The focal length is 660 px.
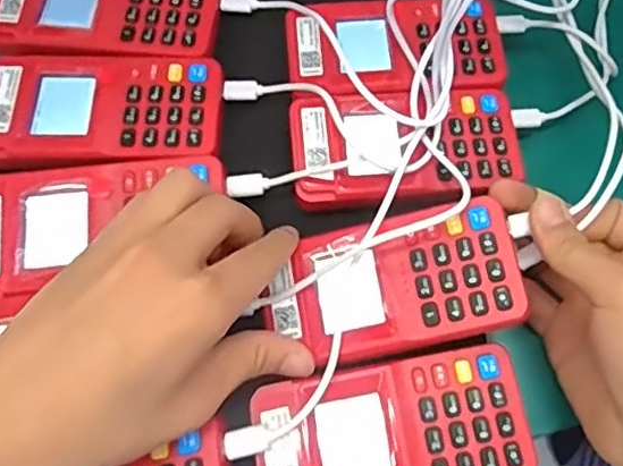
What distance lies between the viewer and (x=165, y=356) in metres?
0.24

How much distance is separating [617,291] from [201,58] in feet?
0.80

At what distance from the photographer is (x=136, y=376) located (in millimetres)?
241

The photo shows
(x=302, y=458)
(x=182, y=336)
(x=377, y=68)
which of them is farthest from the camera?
(x=377, y=68)

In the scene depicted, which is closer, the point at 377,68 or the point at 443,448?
the point at 443,448

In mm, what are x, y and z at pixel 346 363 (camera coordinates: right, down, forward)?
(16, 58, 303)

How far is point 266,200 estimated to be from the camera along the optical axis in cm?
34.3

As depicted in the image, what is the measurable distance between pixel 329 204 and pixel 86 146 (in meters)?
0.12

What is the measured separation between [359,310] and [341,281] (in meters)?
0.02

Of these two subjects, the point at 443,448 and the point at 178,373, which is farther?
the point at 443,448

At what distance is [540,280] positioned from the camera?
1.085ft

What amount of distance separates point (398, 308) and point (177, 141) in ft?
0.47

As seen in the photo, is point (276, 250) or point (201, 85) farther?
point (201, 85)

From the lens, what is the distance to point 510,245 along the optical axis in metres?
0.30

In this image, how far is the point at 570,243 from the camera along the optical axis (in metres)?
0.28

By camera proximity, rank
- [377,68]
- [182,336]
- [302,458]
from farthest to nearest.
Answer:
[377,68] > [302,458] > [182,336]

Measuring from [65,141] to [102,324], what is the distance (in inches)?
5.42

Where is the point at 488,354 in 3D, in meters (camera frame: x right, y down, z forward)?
(0.083, 0.057, 0.308)

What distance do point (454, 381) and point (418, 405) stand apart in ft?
0.07

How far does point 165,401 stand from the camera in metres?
0.25

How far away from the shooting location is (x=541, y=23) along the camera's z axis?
364 millimetres

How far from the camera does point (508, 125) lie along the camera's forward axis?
349 millimetres

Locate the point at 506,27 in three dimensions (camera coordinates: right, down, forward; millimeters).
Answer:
(113, -119, 366)
